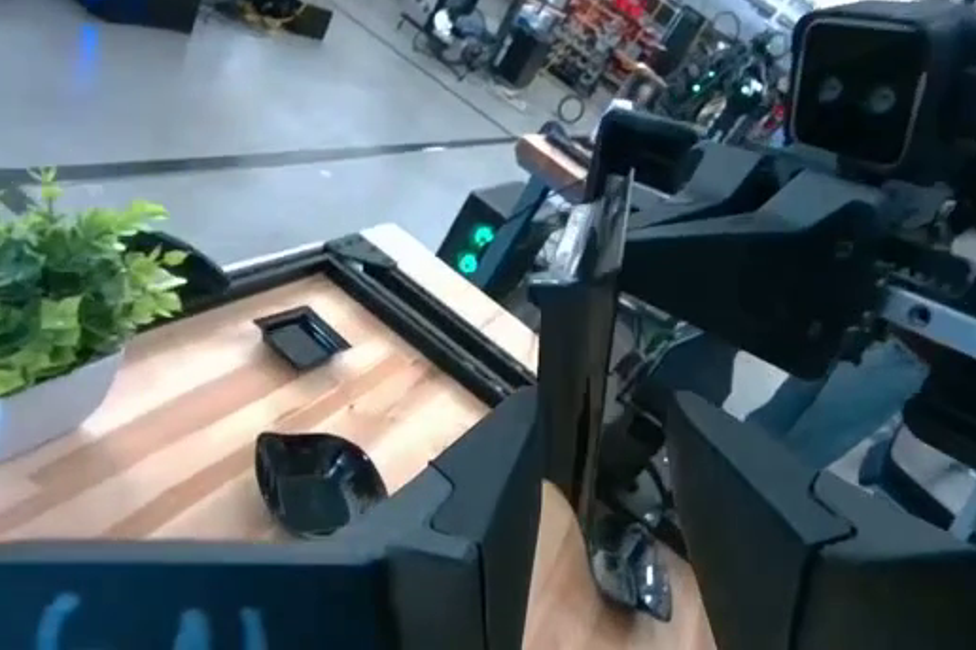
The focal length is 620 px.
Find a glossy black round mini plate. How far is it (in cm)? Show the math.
Location: (322, 488)
Edge pixels: (260, 485), (383, 485)
Size in the image = 383 - 260 = 123 px
Physical size ~ 8.1 cm
Depth = focal length * physical size / size in the image = 620 * 8.1 / 123 = 40.8 cm
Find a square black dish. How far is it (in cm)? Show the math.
Location: (305, 341)
Edge pixels: (278, 314), (324, 361)
Size in the image = sqrt((324 - 278)**2 + (361 - 314)**2) = 66 px
Physical size ~ 6.0 cm
Depth = focal length * physical size / size in the image = 620 * 6.0 / 66 = 56.4 cm
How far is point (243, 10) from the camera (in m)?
3.76
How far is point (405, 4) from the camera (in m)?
5.22
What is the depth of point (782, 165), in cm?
19.9
